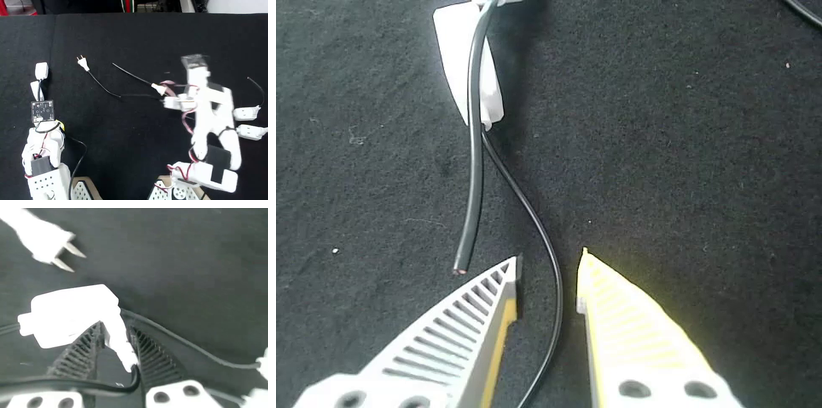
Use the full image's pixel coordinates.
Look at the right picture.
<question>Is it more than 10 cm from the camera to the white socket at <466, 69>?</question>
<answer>yes</answer>
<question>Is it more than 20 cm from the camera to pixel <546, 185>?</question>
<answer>no</answer>
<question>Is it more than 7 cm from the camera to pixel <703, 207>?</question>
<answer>yes</answer>
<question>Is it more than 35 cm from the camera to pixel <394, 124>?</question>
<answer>no</answer>
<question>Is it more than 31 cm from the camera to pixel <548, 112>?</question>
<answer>no</answer>
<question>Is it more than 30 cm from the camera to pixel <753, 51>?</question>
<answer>no</answer>
